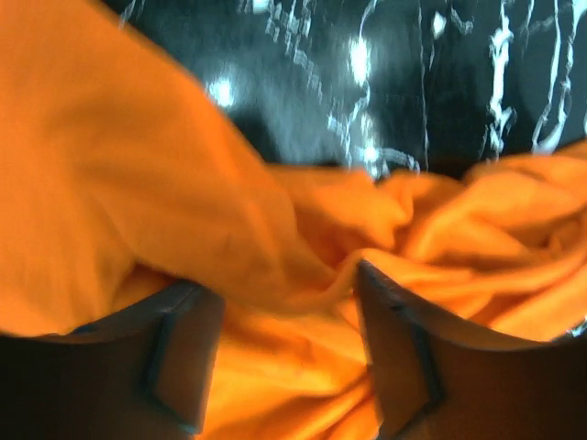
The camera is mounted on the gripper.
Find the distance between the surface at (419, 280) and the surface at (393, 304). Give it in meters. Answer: Approx. 0.070 m
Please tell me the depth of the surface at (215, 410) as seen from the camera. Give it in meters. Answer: Approx. 0.174 m
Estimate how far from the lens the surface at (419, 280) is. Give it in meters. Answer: Approx. 0.161 m
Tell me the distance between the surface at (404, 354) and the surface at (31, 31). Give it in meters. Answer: Approx. 0.131 m
